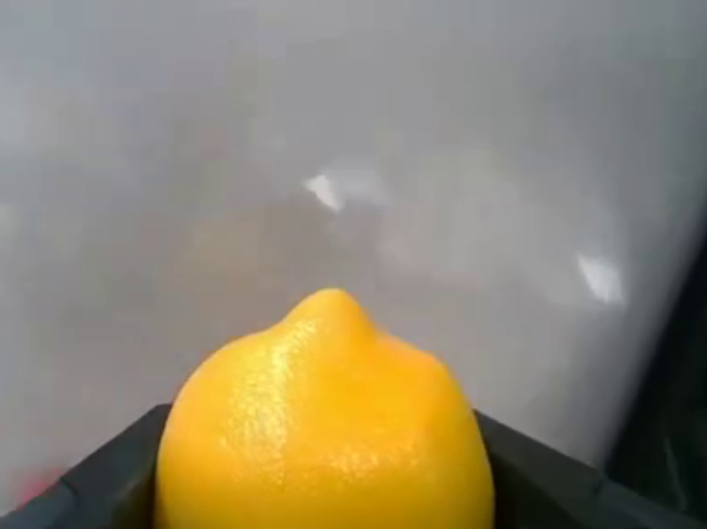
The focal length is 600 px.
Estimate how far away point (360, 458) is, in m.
0.076
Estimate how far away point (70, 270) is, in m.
0.154
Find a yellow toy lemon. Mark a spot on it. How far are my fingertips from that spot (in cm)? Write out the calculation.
Where the fingertips would meet: pixel (326, 429), depth ≈ 10.9 cm
Yellow toy lemon: pixel (324, 482), depth ≈ 7.5 cm
Ahead = object depth - fingertip depth = 7.5 - 10.9 = -3.4 cm
Right of the fingertips ≈ -0.4 cm
Down from the fingertips ≈ 0.1 cm
Straight-line distance = sqrt(ahead^2 + right^2 + down^2) = sqrt((-3.4)^2 + (-0.4)^2 + 0.1^2) = 3.4 cm
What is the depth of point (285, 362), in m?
0.085
